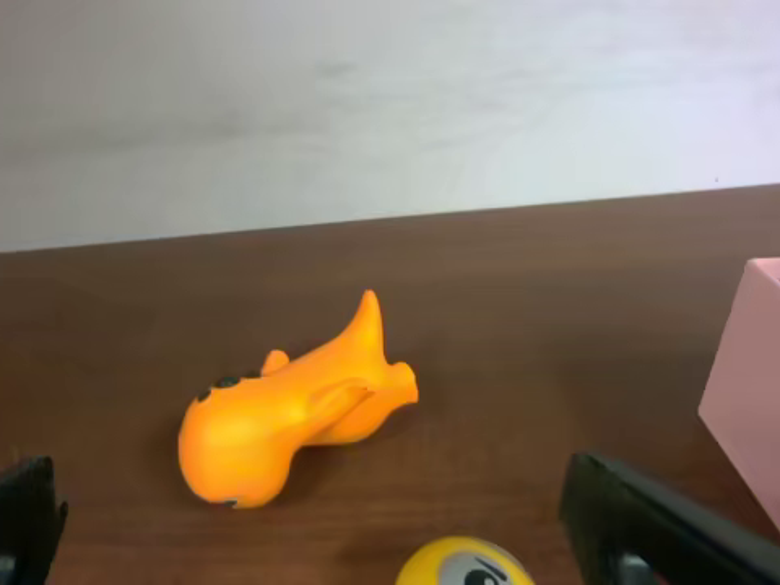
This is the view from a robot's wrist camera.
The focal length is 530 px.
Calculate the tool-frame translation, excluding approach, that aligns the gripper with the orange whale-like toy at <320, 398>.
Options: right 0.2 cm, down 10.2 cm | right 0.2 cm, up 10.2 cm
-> right 0.2 cm, down 10.2 cm
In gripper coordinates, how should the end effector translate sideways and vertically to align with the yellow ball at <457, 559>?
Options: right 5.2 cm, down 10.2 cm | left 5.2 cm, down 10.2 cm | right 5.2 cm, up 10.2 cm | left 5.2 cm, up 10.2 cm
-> right 5.2 cm, down 10.2 cm
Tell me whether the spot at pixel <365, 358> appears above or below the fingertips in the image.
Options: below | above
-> above
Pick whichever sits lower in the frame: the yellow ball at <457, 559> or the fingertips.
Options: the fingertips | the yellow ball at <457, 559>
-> the yellow ball at <457, 559>
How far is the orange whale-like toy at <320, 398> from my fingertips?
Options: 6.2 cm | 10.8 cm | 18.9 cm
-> 18.9 cm
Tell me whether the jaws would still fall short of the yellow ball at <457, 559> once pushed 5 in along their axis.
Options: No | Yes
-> No
